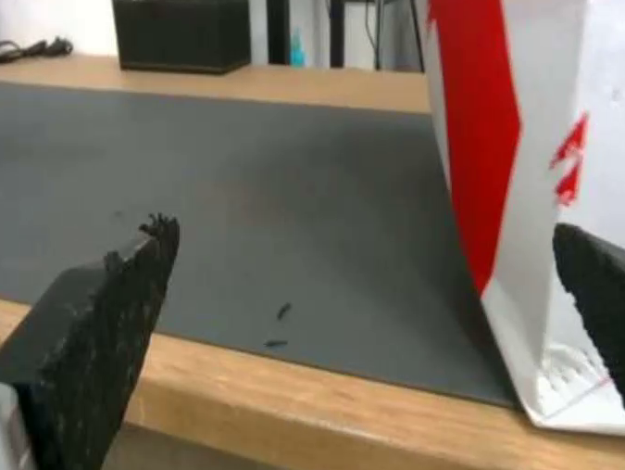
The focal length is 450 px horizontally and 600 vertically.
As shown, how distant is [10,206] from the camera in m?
0.358

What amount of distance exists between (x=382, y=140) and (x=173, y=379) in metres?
0.316

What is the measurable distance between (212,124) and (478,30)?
15.00 inches

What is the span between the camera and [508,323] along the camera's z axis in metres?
0.210

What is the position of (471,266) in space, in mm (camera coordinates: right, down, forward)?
(81, 12, 227)

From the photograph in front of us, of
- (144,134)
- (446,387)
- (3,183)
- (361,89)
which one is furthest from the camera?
(361,89)

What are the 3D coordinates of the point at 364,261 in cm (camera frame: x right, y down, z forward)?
(3.3, 1.3, 28.5)

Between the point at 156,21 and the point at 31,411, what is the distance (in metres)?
0.776

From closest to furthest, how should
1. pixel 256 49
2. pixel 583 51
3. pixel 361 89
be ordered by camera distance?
pixel 583 51 → pixel 361 89 → pixel 256 49

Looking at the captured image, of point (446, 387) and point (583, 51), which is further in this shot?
point (446, 387)

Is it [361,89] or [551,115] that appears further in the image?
[361,89]

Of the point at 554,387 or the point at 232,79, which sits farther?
the point at 232,79

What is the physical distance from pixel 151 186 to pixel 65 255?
0.095 m

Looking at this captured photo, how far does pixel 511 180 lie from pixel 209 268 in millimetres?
177

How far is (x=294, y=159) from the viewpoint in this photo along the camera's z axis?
0.423 m

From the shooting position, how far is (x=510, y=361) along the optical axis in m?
0.206

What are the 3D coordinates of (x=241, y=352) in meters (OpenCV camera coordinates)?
(-0.036, 0.044, 0.227)

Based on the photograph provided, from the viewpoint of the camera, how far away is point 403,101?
0.604m

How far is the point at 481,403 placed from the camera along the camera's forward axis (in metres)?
0.198

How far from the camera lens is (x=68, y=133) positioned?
0.494 meters

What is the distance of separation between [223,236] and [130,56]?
1.964 feet

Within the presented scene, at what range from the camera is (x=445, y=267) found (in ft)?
0.912

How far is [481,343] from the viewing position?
0.227 m
